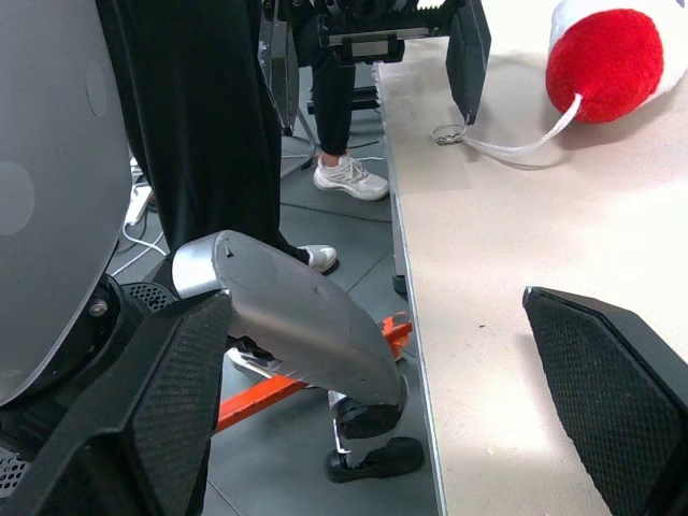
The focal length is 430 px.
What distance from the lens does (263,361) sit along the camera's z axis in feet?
1.165

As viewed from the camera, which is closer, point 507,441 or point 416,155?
point 507,441

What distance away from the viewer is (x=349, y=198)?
1400 mm

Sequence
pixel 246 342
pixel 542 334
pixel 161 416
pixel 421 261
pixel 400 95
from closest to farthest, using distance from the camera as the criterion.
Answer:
1. pixel 161 416
2. pixel 542 334
3. pixel 421 261
4. pixel 400 95
5. pixel 246 342

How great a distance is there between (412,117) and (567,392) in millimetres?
160

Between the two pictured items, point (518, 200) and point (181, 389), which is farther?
point (518, 200)

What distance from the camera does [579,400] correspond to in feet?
0.260

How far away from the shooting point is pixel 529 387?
108 millimetres

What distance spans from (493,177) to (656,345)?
11.5 cm

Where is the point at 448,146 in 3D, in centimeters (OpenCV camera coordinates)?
(4.9, -4.9, 19.1)

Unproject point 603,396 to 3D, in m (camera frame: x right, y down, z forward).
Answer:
(0.045, 0.024, 0.072)

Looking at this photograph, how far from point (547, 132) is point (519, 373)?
0.407ft

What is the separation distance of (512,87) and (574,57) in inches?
2.11

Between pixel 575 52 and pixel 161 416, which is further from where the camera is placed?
pixel 575 52

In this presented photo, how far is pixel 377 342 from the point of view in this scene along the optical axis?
477 mm

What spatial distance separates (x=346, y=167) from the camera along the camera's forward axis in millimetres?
1471

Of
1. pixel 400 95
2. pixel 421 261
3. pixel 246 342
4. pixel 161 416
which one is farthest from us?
pixel 246 342

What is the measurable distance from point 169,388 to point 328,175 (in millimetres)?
1463

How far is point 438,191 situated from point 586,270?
0.062m

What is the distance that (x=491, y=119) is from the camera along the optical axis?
0.662 feet

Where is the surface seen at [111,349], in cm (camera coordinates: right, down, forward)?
(-12.5, 5.1, 22.9)

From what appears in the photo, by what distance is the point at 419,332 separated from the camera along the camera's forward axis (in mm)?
125

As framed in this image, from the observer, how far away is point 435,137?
7.76 inches
